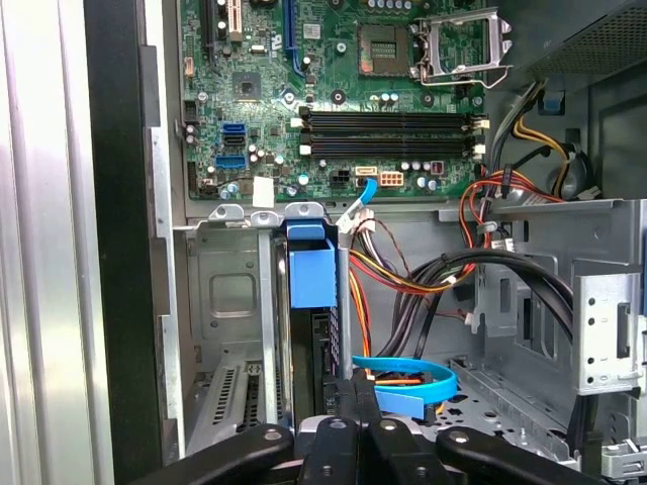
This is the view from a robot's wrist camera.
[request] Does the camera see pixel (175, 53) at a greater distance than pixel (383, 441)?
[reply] yes
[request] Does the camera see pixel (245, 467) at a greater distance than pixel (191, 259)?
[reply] no
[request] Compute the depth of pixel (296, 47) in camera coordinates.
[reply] 324 millimetres
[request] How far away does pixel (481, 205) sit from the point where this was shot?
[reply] 339 millimetres
